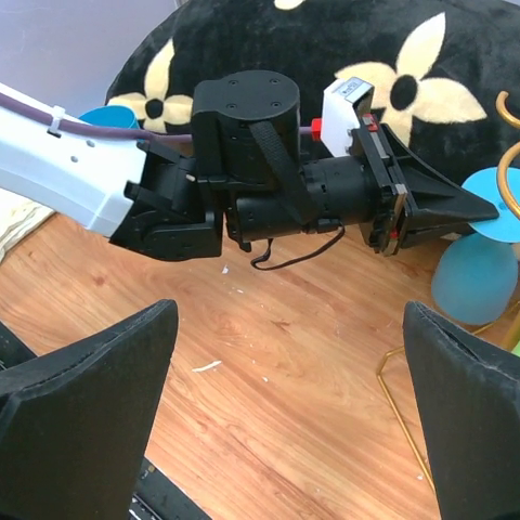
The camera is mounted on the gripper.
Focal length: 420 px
State the lateral offset of the pillow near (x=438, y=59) with respect to the gripper tips. In cm, please.
Answer:
14.2 right
How far ahead, along the approach direction, is the pillow from the gripper fingers, in cm? Just the number.
Answer:
35.4
